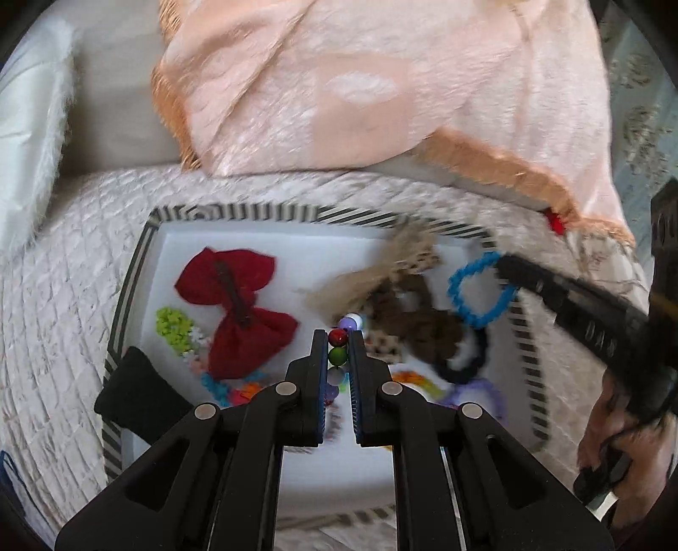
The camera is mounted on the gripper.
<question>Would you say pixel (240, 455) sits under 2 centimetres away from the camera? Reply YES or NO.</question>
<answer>NO</answer>
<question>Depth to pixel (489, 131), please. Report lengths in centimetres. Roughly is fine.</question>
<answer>24</answer>
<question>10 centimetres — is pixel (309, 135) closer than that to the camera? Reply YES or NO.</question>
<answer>NO</answer>
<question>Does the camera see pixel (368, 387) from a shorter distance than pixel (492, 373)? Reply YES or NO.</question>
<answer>YES</answer>
